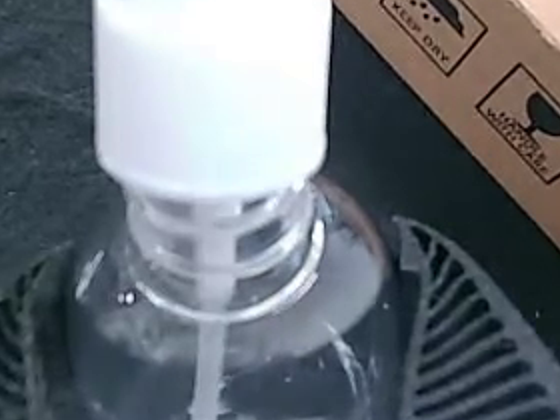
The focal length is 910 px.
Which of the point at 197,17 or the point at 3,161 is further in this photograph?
the point at 3,161

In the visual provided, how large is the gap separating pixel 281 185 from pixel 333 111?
0.12 m

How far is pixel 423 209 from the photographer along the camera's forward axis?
20.3 centimetres

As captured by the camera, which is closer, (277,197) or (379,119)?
(277,197)

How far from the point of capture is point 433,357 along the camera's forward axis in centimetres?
9.7

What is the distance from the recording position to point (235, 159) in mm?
82

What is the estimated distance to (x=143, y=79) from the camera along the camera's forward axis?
3.11 inches

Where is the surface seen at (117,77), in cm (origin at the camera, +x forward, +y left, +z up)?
(8.1, 1.5, 1.2)

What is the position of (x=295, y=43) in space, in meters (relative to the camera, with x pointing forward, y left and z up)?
(0.080, -0.001, 0.015)

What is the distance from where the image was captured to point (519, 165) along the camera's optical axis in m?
0.20

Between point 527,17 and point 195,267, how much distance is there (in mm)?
99

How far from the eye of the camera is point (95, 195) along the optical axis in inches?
7.57

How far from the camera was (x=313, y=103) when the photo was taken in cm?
8.5

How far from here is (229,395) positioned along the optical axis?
0.10 metres

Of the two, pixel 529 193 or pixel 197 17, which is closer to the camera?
pixel 197 17

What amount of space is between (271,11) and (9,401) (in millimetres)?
51

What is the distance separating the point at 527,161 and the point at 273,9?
0.13m

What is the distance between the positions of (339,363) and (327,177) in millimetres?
101

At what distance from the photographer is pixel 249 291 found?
9.4 centimetres

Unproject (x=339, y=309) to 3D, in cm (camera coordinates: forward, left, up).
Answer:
(10.1, -0.6, -1.1)

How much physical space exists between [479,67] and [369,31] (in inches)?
1.36
